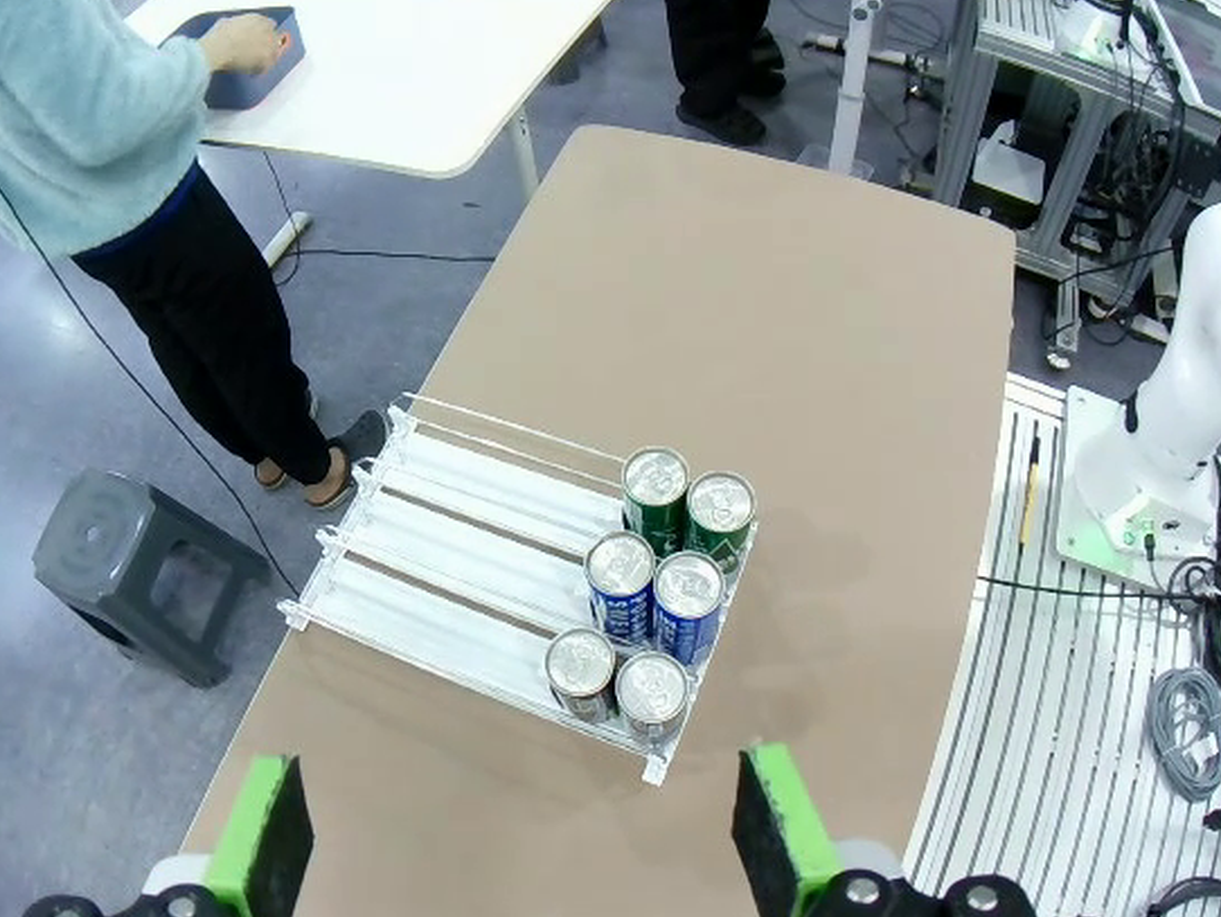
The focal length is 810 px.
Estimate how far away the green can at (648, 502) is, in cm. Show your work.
Real size ≈ 4.6 cm
Edge pixels: (625, 502), (685, 502)
Apparent size = 685 - 625 = 60 px
Distance = focal length × real size / apparent size = 810 × 4.6 / 60 = 62.1 cm
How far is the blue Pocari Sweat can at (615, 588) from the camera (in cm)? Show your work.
Real size ≈ 4.4 cm
Edge pixels: (591, 588), (652, 588)
Apparent size = 652 - 591 = 61 px
Distance = focal length × real size / apparent size = 810 × 4.4 / 61 = 58.4 cm
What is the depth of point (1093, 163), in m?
1.687
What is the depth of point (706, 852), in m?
0.617
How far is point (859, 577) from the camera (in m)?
0.699
